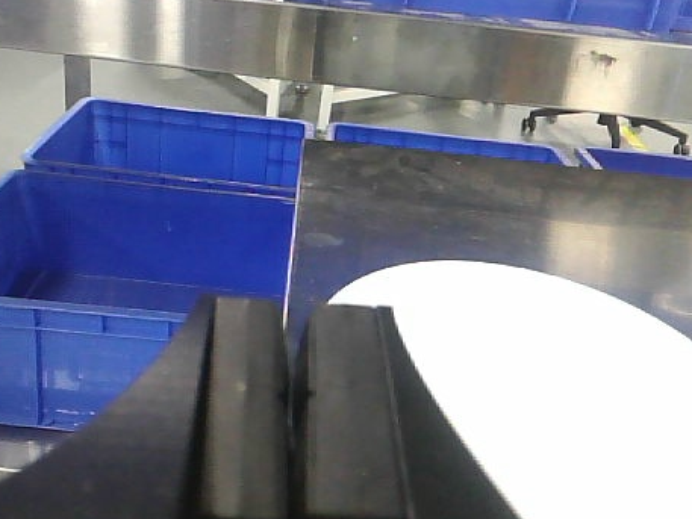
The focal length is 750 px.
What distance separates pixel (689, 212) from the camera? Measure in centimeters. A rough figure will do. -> 56
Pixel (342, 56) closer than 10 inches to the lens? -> no
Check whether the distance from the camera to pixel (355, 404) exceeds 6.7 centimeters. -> yes
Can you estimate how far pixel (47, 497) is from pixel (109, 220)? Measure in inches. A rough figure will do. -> 43
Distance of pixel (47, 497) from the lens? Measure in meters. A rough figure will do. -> 0.07
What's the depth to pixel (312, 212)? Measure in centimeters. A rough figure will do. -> 49
